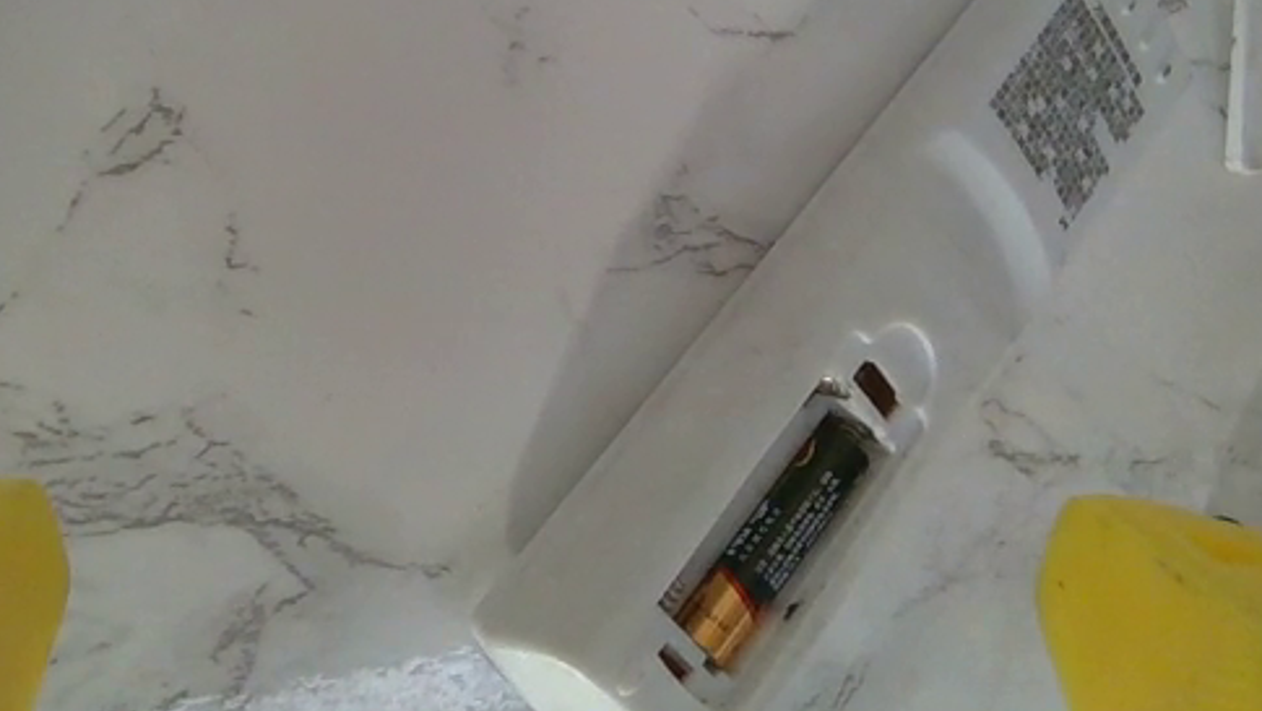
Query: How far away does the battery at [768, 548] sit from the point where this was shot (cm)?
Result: 16.1 cm.
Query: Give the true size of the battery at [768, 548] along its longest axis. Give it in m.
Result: 0.045 m.
